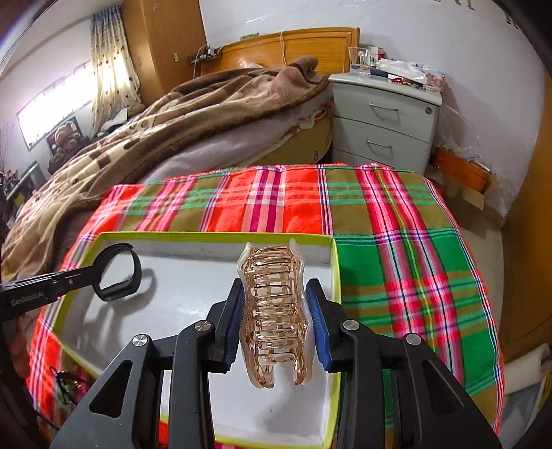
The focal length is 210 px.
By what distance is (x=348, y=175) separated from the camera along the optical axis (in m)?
0.263

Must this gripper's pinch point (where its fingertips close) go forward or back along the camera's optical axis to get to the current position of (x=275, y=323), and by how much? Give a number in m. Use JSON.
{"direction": "back", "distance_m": 0.037}

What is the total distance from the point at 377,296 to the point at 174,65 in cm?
209.5

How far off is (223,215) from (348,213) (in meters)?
0.139

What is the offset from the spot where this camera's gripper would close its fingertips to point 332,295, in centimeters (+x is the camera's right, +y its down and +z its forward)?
(4.2, 1.1, 2.1)

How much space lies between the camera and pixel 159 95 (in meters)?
1.420

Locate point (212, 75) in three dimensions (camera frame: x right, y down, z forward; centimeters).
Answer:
(-38.2, -95.8, 100.2)

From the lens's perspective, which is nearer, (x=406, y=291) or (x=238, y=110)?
(x=406, y=291)

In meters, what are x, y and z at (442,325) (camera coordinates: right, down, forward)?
(0.137, 0.076, 0.120)

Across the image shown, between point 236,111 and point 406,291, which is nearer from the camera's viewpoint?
point 406,291

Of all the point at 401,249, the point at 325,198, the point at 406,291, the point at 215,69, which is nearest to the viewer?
the point at 406,291

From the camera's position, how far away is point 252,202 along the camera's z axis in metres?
0.240

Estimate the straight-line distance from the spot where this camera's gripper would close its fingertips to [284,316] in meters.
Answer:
0.036

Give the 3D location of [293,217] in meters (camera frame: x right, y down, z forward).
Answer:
(0.020, -0.015, 0.224)

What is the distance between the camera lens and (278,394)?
0.113 meters

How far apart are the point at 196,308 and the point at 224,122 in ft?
1.567

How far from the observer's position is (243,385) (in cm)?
11.9

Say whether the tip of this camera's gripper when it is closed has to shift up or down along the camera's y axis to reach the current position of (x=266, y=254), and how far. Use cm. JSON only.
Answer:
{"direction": "up", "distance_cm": 2.4}

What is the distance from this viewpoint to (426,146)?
20.79 inches

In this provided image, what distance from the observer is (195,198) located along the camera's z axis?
10.40 inches

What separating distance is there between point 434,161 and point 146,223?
101.3 centimetres

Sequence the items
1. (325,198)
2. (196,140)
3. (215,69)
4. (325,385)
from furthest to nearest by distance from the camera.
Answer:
1. (215,69)
2. (196,140)
3. (325,198)
4. (325,385)

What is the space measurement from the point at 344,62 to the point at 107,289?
1207 mm

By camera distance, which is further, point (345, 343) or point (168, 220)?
point (168, 220)

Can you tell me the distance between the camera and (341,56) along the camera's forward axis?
75.4 cm

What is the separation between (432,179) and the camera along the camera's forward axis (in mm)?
712

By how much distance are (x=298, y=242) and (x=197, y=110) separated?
0.874m
